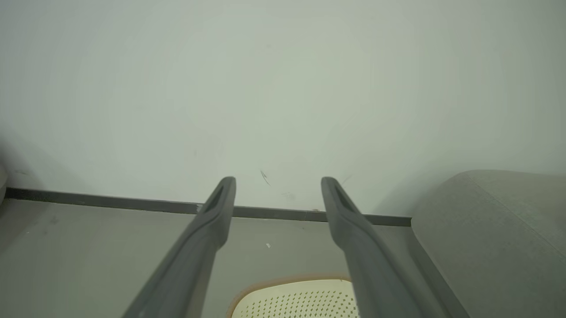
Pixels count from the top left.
Prompt: How far apart are the spot at (84, 178) and the spot at (147, 120) in real space, point to point? A rough figure will do. Reply in plain English.
Response: The segment joining the spot at (84, 178) and the spot at (147, 120) has a length of 30 cm.

Prompt: Find the distance between the spot at (354, 21) and the camera. A rough figure will do. Reply in plain English.
Response: The spot at (354, 21) has a depth from the camera of 44 cm.

Prompt: The spot at (466, 279) is it farther from camera than the spot at (156, 146)? (Y/N)
Response: N

Prompt: Straight-line distance, the spot at (466, 279) to the spot at (156, 146)? A rough figure will do. Reply in plain English.
Response: Between the spot at (466, 279) and the spot at (156, 146), the distance is 79 cm.

Prompt: Say the depth of the spot at (84, 178). A rough figure will do. Reply in plain English.
Response: In this image, the depth of the spot at (84, 178) is roughly 61 cm.

Prompt: What distance separates the spot at (147, 120) from the camera? A rough figure will do. Reply in plain English.
Response: The image puts the spot at (147, 120) at a depth of 53 cm.

Prompt: Give the depth of the spot at (377, 143) relative to the camera. A rough figure will do. Reply in plain English.
Response: The spot at (377, 143) has a depth from the camera of 60 cm.

Prompt: How far does the camera sit from the spot at (254, 167)? A rough figure will do. Reply in plain English.
Response: Relative to the camera, the spot at (254, 167) sits at a depth of 62 cm.

